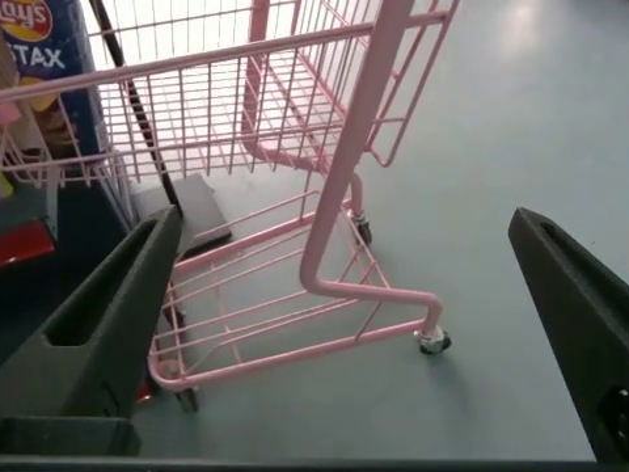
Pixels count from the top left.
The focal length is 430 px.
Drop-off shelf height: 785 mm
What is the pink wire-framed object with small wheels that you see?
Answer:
A shopping cart
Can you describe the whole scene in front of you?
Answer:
A pink wire shopping cart stands on a smooth grey-green floor, with its basket above and a lower rack near the wheels. A blue Lay's Stax container is at the upper left, along with some other partly visible items. Dark gripper fingers reach in from the left and right sides.
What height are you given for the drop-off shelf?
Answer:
The drop-off shelf height is 785 mm.
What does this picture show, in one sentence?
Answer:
It shows a pink wire shopping cart on a plain floor, seen between the dark fingers of a gripper, with a few items at the left edge.
Please report the distance between the lens and the cart at (x=346, y=171). [inches]
Answer:
Approx. 19.7 inches.
